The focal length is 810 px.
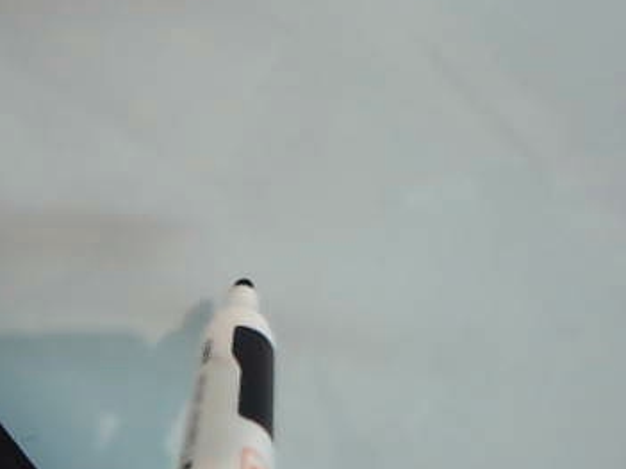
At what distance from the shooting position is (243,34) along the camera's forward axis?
0.292 meters

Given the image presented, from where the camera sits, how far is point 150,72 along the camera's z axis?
0.952ft

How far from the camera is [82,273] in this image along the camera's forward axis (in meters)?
0.271

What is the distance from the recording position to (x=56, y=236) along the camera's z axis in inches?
10.78

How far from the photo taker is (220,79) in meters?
0.287

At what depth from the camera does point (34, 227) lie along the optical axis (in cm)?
27.6

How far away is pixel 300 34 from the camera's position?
0.291 metres
